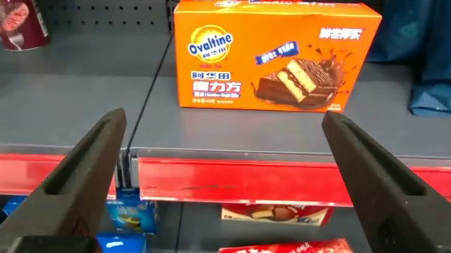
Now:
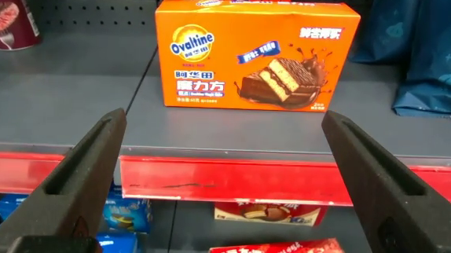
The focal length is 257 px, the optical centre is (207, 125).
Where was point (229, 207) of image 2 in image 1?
[237, 208]
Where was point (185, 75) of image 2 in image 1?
[201, 75]
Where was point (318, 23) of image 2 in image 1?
[339, 23]
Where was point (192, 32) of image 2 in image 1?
[210, 33]
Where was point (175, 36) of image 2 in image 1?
[193, 37]
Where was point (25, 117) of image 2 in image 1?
[40, 118]
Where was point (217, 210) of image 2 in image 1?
[224, 210]
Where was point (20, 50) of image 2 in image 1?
[29, 51]
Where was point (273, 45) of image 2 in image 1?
[291, 46]
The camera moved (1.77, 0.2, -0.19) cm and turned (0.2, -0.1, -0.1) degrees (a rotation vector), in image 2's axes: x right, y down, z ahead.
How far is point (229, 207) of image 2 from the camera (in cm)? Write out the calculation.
Match in image 1: (237, 208)
Lens distortion: small
Corrected for the turn = (237, 208) rotated by (-0.2, 0.1, 0.1) degrees = (237, 209)
Shift in x = 237 - 229 = 8 px, too small to triangulate
Depth by eye ≈ 62.1 cm
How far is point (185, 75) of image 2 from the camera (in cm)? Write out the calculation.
Match in image 1: (201, 75)
Lens distortion: small
Corrected for the turn = (201, 75) rotated by (-0.2, 0.1, 0.1) degrees = (202, 76)
Shift in x = 202 - 185 = 17 px
Pixels from centre = 202 - 207 = -5 px
Depth = (focal length × move right - pixels from centre × move ahead) / shift = (257 × 1.77 - (-5) × (-0.19)) / 17 = (454.89 - 0.95) / 17 = 453.94 / 17 = 26.7 cm
